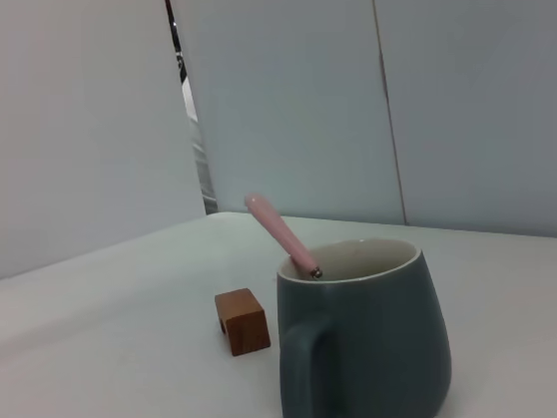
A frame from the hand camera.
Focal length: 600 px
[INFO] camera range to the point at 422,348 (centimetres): 30.0
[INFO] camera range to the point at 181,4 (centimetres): 95.9
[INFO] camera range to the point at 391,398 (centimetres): 29.9
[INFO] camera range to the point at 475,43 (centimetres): 60.1
